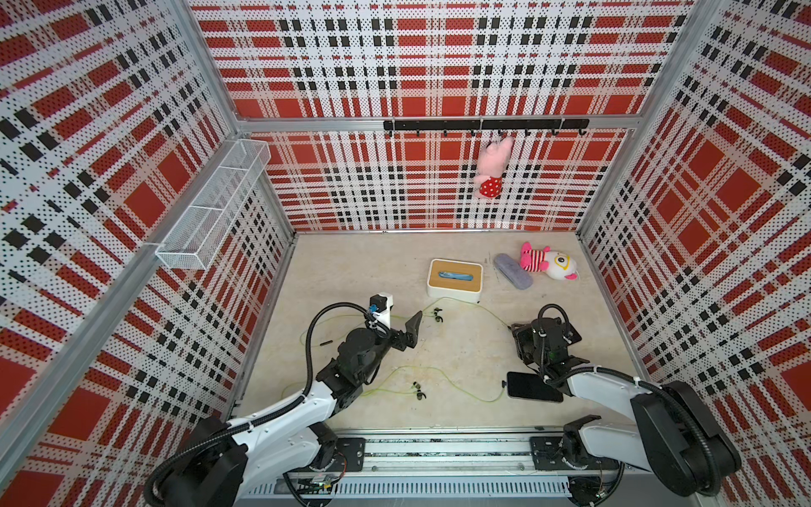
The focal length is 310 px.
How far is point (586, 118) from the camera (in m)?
0.896
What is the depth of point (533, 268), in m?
1.070
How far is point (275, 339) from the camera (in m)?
0.955
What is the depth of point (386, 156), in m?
1.027
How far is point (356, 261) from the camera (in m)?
1.150
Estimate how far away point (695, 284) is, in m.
0.759
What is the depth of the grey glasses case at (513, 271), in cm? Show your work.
Actual span ≈ 17.3 cm
Endpoints: (496, 254), (530, 288)
Span in pixels = √((530 − 496)² + (288 − 254)²) = 48 px
Distance from the camera = focal length × actual span ÷ span in pixels = 310 × 17.3 ÷ 48 = 111.7 cm
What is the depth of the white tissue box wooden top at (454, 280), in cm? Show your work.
Actual span ≈ 18.6 cm
Endpoints: (426, 276), (482, 284)
Span in pixels = √((482 − 426)² + (284 − 276)²) = 57 px
Distance from the camera = focal length × actual span ÷ span in pixels = 310 × 18.6 ÷ 57 = 101.2 cm
